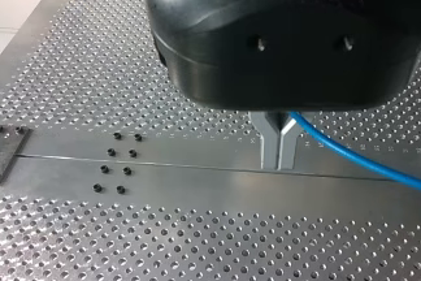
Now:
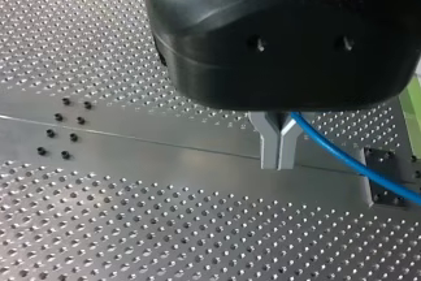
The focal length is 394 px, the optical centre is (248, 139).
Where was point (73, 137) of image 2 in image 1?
[127, 171]
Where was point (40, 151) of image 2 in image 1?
[97, 188]
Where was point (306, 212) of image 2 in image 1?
[371, 230]
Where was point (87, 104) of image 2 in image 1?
[138, 137]
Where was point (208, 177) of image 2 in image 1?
[263, 200]
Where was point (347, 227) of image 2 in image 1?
[420, 242]
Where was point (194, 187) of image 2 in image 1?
[249, 212]
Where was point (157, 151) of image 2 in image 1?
[209, 177]
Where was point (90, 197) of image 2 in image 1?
[147, 230]
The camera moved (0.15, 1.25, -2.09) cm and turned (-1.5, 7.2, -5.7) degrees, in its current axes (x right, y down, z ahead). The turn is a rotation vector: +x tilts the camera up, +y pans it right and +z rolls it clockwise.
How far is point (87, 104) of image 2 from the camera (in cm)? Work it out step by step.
Match in image 1: (138, 137)
Lens distortion: small
With the camera's turn undone = (138, 137) rotated by (1.5, -7.2, 5.7) degrees = (84, 112)
Parallax in y = 112 − 104 = 8 px, too small to triangulate
Depth by eye ≈ 57.2 cm
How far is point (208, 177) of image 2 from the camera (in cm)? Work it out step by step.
Match in image 1: (263, 200)
Lens distortion: small
With the camera's turn undone = (263, 200) rotated by (1.5, -7.2, 5.7) degrees = (208, 188)
Parallax in y = 188 − 177 = 11 px
Pixels from centre = 188 − 139 = 49 px
Depth = (focal length × move down − pixels from centre × move ahead) ÷ parallax = (394 × 1.25 − 49 × (-2.09)) ÷ 11 = (492.5 − (-102.41)) ÷ 11 = 594.91 ÷ 11 = 54.1 cm
